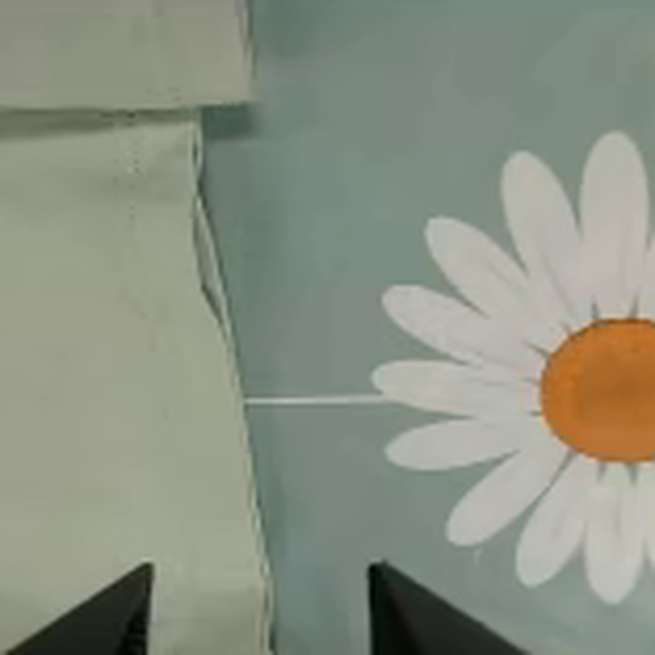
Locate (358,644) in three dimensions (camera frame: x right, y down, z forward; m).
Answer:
(0.010, 0.103, 0.306)

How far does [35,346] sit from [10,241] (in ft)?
0.106

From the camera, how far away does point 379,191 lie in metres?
0.243

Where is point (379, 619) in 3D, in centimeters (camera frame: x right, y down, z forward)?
(1.0, 5.5, 17.9)

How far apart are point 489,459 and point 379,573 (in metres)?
0.090

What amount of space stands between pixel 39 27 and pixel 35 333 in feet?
0.285

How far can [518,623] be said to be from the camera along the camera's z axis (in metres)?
0.290

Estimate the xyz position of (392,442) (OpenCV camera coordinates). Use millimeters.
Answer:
(18, 33, 272)

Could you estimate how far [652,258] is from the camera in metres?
0.238

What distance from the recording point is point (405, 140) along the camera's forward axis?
0.777ft

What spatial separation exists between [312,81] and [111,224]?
6.8 cm

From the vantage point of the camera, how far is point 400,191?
24.2cm

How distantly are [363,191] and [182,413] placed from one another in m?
0.087

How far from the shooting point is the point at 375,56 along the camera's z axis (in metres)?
0.230

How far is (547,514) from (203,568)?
0.110m

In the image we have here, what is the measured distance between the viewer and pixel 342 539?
0.290 meters

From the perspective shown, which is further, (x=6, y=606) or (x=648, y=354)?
(x=6, y=606)

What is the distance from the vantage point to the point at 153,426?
28.5 cm

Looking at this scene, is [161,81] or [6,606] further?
[6,606]

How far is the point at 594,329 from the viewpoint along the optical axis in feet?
0.806
